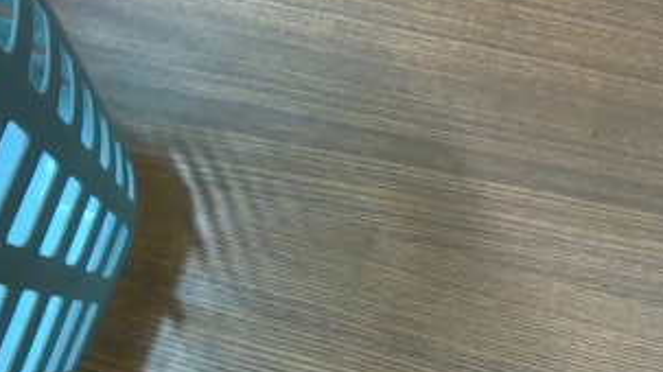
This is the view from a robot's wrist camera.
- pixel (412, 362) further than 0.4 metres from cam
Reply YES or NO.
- NO
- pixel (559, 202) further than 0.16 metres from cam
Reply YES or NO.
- YES
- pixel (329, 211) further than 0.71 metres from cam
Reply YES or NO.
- NO
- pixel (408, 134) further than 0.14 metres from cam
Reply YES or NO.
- YES
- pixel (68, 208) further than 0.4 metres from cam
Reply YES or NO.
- NO
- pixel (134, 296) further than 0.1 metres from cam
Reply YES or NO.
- YES
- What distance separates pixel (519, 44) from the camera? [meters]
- Close to 0.348 metres.
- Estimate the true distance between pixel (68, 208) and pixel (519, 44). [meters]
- Somewhere around 0.226 metres.
